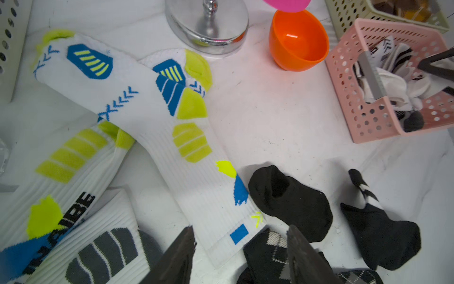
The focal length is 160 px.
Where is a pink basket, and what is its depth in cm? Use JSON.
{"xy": [372, 122], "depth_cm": 28.0}
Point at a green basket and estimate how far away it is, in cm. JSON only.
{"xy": [346, 10], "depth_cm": 36.4}
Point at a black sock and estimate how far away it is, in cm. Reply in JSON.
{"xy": [284, 198], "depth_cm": 22.2}
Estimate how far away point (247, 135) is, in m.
0.260
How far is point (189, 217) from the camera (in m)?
0.208
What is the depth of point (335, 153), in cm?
30.2
